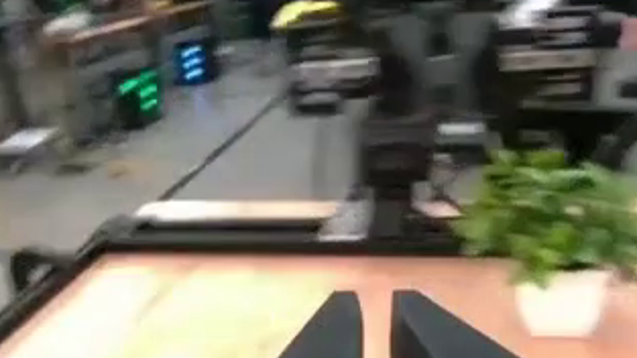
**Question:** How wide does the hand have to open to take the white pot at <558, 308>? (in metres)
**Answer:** 0.069 metres

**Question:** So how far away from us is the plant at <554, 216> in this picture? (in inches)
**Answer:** 20.6 inches

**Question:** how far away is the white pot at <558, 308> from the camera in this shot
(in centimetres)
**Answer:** 55.4 centimetres

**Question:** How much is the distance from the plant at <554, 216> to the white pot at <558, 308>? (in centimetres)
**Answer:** 8.6 centimetres

